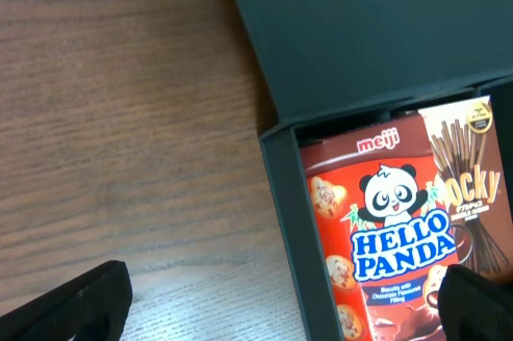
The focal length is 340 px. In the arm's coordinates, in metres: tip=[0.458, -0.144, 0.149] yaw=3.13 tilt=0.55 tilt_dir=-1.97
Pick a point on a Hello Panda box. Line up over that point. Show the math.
Hello Panda box: at (408, 192)
Where the gripper would land: (232, 216)
Offset right in the image ≈ 0.084 m
Offset up in the image ≈ 0.021 m
Image right, in the arm's axes = (cos(yaw), sin(yaw)) = (cos(3.13), sin(3.13)) = (-1.000, 0.012)
Image up, in the arm's axes = (-sin(yaw), cos(yaw)) = (-0.012, -1.000)
Move = offset right * image right + offset up * image up = 0.084 * (-1.000, 0.012) + 0.021 * (-0.012, -1.000) = (-0.084, -0.020) m
Goal = tip + move = (0.458, -0.144) + (-0.084, -0.020) = (0.374, -0.164) m
Length of the move = sqrt((-0.084)^2 + (-0.020)^2) = 0.086 m
Lined up before the move (within 0.02 m)? 0.086 >= 0.02, so no
